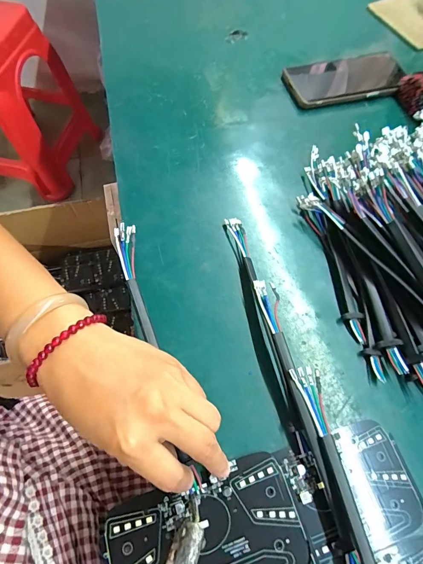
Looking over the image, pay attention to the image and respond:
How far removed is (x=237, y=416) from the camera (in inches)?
10.38

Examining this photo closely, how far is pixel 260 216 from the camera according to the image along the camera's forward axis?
350 mm

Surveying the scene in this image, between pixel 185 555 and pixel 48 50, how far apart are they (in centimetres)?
129.2

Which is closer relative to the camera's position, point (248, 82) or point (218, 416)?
point (218, 416)

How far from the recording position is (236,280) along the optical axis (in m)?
0.32

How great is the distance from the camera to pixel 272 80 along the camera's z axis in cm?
45.0

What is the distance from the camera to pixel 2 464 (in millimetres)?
257

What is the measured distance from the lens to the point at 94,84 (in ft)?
4.71

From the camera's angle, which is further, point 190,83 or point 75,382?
point 190,83

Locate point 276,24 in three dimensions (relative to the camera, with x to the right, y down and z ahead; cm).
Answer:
(10.0, -39.4, 50.5)

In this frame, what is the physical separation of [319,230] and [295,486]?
0.23 metres

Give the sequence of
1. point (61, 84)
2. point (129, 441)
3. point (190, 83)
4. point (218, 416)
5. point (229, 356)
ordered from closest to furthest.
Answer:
point (129, 441) < point (218, 416) < point (229, 356) < point (190, 83) < point (61, 84)

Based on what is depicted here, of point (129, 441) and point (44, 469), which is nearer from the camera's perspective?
point (129, 441)

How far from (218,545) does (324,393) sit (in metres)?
0.13

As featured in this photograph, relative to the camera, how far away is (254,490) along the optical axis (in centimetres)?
24.0

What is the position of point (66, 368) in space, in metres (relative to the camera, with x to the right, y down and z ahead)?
(-0.089, 0.054, 0.204)

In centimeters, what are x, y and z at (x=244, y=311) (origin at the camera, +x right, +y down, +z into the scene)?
(3.1, 2.7, 30.5)

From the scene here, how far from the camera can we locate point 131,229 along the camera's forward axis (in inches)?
11.55

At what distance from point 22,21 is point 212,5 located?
711 millimetres

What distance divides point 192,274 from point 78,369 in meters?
0.14

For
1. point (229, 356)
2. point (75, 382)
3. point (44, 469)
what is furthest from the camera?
point (44, 469)

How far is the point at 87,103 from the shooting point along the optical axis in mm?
1496

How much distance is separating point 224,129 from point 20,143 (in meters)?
0.96
